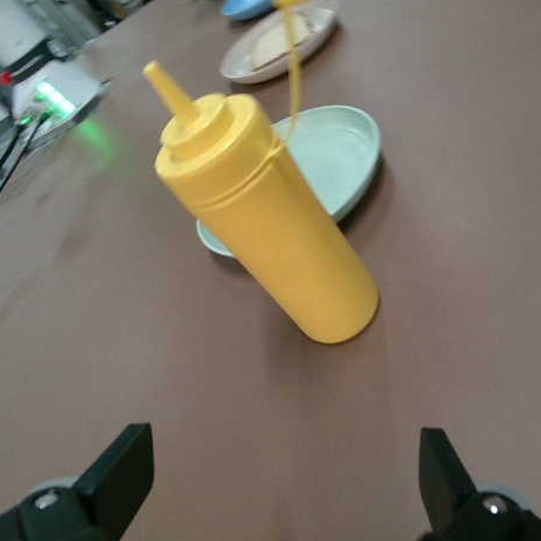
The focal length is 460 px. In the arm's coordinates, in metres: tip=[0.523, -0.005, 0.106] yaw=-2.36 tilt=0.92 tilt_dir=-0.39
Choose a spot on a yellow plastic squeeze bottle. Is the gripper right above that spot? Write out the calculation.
Yellow plastic squeeze bottle: at (225, 162)
Spot straight below the gripper: (395, 504)
Offset right in the picture ≈ -0.012 m
Offset up in the picture ≈ 0.113 m
Picture right, in the arm's axes = (cos(yaw), sin(yaw)) = (cos(-2.36), sin(-2.36)) = (-0.710, -0.704)
Picture up, in the arm's axes = (-sin(yaw), cos(yaw)) = (0.704, -0.710)
Move = offset right * picture right + offset up * picture up = -0.012 * (-0.710, -0.704) + 0.113 * (0.704, -0.710) = (0.088, -0.072) m
Target = tip + move = (0.523, -0.005) + (0.088, -0.072) = (0.611, -0.077) m
Distance to move = sqrt(0.088^2 + (-0.072)^2) = 0.114 m
Lined up (within 0.02 m)? 0.114 >= 0.02, so no
